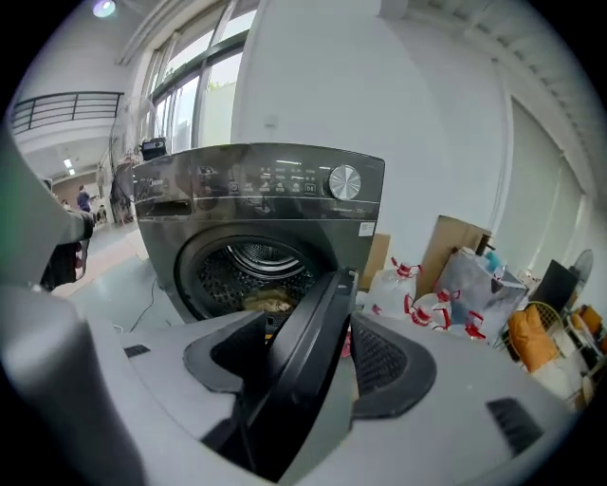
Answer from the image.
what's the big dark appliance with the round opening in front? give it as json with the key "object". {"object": "washing machine"}
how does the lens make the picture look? curved and distorted, like a fisheye, with dark corners
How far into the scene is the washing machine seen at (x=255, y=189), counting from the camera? I'd say 24.2 cm.
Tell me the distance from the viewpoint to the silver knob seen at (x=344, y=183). It's 25.4 cm away.
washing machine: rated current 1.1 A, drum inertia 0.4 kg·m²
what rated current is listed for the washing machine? the washing machine's rated current is listed as 1.1 A.
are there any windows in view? yes, there are tall windows at the upper left.
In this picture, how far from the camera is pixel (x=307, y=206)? It's roughly 27.0 cm from the lens.
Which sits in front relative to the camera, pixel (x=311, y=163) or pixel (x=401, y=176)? Pixel (x=311, y=163) is the nearer one.
